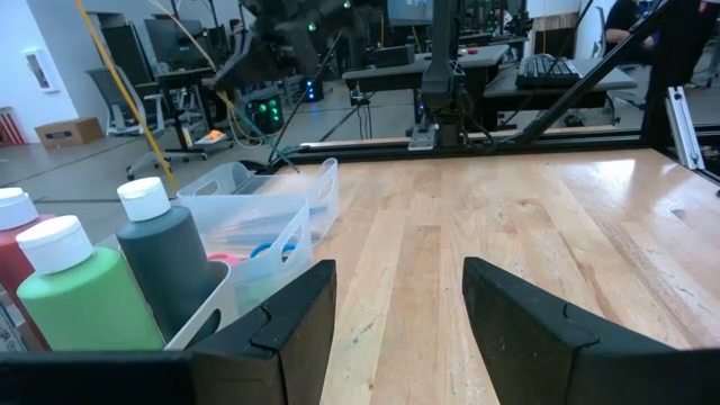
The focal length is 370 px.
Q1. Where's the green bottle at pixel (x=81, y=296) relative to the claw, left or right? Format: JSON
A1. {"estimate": "left"}

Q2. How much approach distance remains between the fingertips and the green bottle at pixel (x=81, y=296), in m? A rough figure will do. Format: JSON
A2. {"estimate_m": 0.07}

